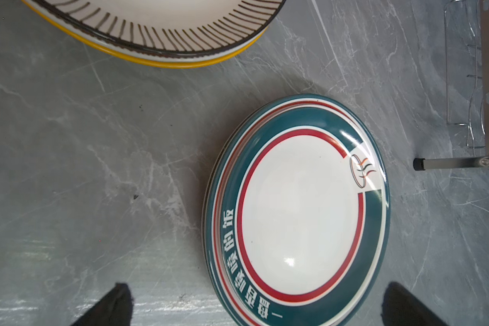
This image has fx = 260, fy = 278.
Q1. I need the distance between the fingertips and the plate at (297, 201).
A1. 0.145 metres away.

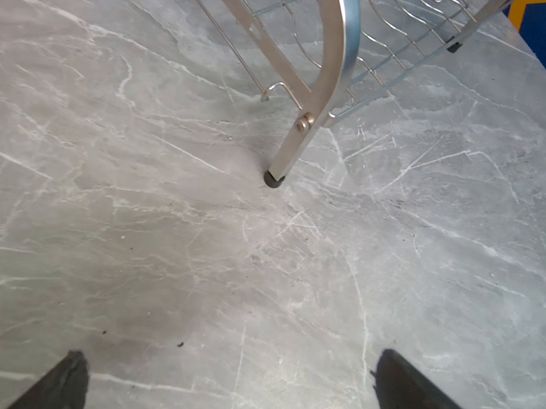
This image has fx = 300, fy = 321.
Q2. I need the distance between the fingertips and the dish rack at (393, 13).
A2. 0.431 metres away.

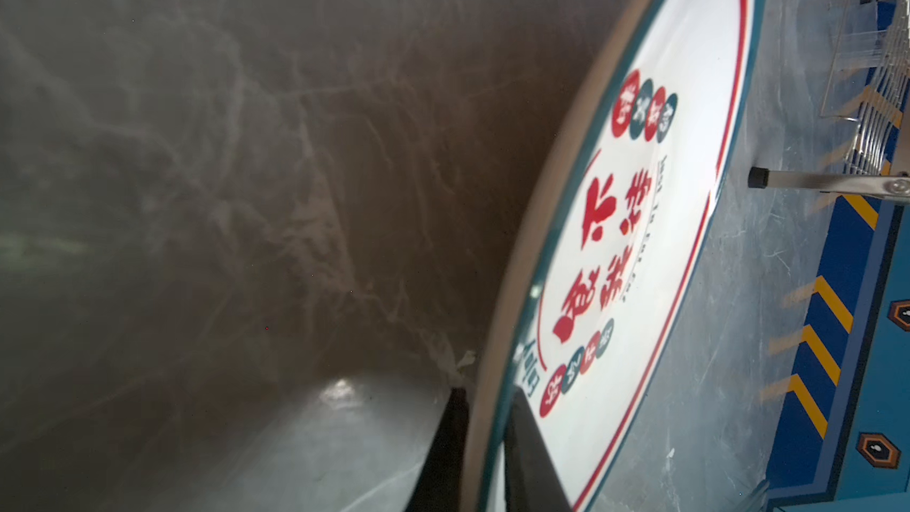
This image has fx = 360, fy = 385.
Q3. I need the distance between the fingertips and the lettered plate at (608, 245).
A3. 0.073 metres away.

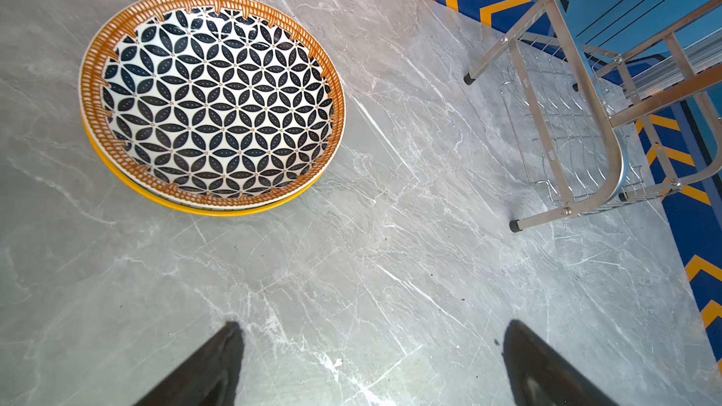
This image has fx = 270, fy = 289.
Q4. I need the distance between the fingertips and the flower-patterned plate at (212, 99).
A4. 0.264 metres away.

